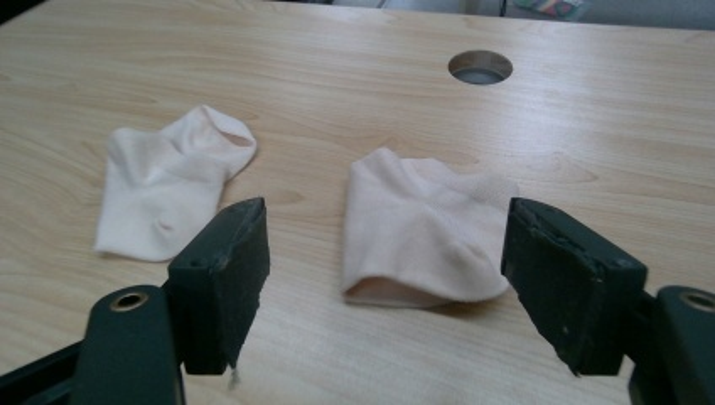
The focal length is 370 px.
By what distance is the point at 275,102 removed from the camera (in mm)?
288

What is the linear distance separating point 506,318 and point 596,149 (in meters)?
0.131

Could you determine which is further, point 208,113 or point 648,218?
point 208,113

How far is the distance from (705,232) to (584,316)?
17.8 centimetres

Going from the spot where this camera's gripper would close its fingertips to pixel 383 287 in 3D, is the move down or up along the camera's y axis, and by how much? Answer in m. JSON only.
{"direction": "down", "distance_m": 0.034}

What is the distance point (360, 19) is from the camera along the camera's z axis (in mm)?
359

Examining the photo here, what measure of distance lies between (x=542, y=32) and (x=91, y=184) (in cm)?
37.3

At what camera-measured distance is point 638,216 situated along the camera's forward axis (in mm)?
194

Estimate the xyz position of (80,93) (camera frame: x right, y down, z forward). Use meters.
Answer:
(-0.248, -0.097, 0.326)

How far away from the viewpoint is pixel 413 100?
0.897 feet

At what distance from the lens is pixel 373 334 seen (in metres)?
0.169

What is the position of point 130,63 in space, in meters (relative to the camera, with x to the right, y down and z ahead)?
(-0.217, -0.133, 0.350)

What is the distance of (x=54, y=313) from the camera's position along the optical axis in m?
0.192

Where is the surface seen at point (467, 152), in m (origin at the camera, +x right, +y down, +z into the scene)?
(0.071, -0.032, 0.235)

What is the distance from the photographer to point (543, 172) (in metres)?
0.218

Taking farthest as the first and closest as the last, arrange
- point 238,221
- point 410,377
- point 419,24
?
1. point 419,24
2. point 410,377
3. point 238,221

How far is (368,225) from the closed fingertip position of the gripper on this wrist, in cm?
7.5

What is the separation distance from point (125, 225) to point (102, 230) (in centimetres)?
1.4

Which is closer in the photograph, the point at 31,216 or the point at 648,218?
the point at 648,218

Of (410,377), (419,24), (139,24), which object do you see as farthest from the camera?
(139,24)

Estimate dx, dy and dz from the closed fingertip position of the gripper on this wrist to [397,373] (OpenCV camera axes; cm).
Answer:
(0.9, 6.8, 4.6)

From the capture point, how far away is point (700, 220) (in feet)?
0.621

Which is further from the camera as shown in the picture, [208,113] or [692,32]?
[692,32]

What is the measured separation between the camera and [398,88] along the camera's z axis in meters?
0.284

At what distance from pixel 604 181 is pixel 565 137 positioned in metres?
0.039

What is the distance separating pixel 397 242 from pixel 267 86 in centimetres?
19.4

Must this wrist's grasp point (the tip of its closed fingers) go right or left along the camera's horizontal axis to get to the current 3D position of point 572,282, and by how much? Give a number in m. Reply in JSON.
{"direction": "right", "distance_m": 0.034}
